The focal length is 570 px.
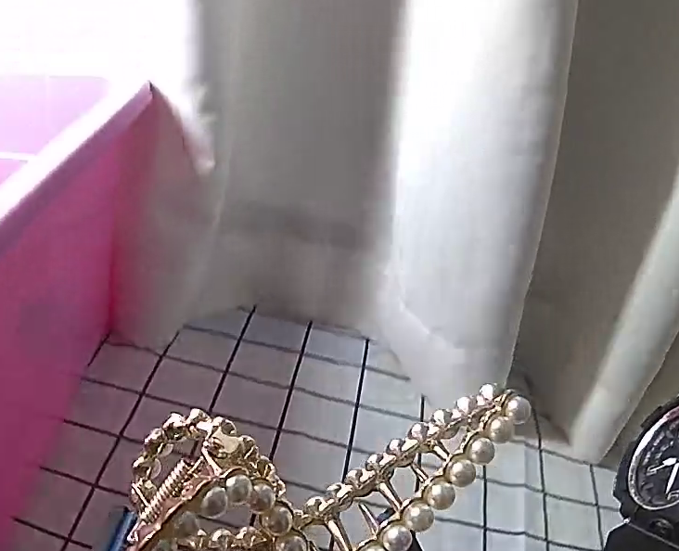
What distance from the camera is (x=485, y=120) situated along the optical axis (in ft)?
0.926

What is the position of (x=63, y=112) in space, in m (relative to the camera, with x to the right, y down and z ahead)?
(-0.170, -0.111, 0.325)

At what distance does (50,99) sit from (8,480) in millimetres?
236

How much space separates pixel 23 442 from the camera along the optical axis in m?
0.243

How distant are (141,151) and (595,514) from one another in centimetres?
38.3

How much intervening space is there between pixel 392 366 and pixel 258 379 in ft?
0.344

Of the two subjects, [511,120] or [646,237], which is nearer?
[511,120]

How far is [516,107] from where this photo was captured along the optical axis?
0.268 metres

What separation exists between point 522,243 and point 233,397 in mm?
206

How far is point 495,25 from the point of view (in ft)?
0.846

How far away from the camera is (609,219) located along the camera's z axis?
34.5 centimetres

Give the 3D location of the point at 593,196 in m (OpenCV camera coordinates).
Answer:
(0.172, -0.059, 0.360)

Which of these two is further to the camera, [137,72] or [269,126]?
[269,126]

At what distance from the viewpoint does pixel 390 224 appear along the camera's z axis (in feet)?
1.269

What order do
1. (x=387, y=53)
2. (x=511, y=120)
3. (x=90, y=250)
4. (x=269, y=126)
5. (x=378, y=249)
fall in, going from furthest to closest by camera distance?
(x=378, y=249) > (x=269, y=126) > (x=387, y=53) > (x=90, y=250) > (x=511, y=120)

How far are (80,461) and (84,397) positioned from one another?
0.172 ft

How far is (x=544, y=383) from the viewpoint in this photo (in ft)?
1.412

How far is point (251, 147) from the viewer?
1.240ft

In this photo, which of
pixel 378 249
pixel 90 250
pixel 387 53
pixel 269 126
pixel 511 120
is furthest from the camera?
pixel 378 249

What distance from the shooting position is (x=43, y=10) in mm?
312

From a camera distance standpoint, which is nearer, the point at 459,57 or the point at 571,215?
the point at 459,57

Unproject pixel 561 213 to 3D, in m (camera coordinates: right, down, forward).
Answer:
(0.158, -0.048, 0.384)

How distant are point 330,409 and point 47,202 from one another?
0.243 meters
